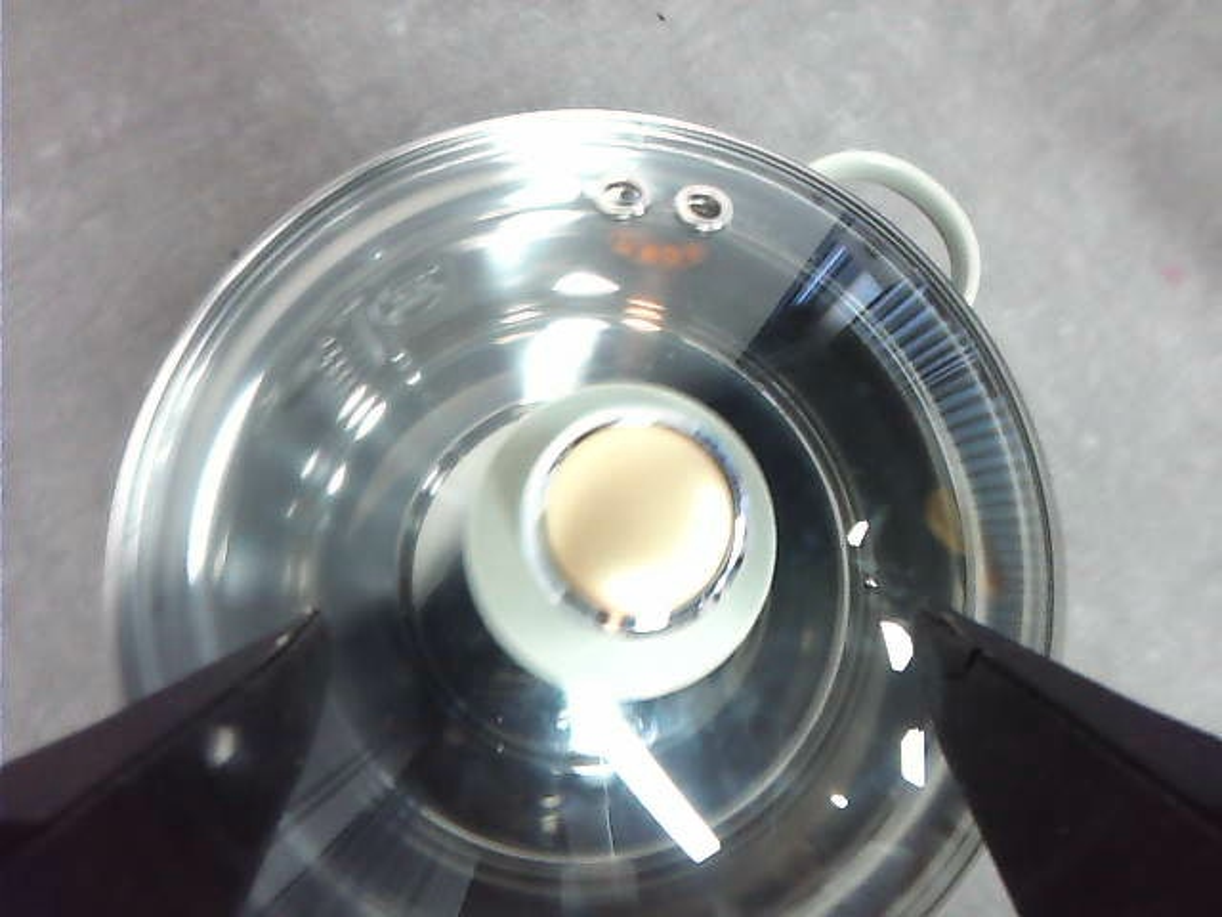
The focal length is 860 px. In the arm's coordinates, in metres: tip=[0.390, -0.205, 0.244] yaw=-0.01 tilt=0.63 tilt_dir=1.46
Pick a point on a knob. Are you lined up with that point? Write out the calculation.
Knob: at (634, 533)
Going straight down, the gripper lands at: (606, 653)
Gap right in the image ≈ 0.005 m
Gap up in the image ≈ 0.022 m
Image right, in the arm's axes = (cos(yaw), sin(yaw)) = (cos(-0.01), sin(-0.01)) = (1.000, -0.010)
Image up, in the arm's axes = (-sin(yaw), cos(yaw)) = (0.010, 1.000)
Move = gap right · image right + gap up · image up = 0.005 · (1.000, -0.010) + 0.022 · (0.010, 1.000) = (0.005, 0.022) m
Goal = tip + move = (0.390, -0.205) + (0.005, 0.022) = (0.395, -0.183) m
Distance to move = √(0.005² + 0.022²) = 0.023 m
Lined up (within 0.02 m)? 0.023 ≥ 0.02, so no
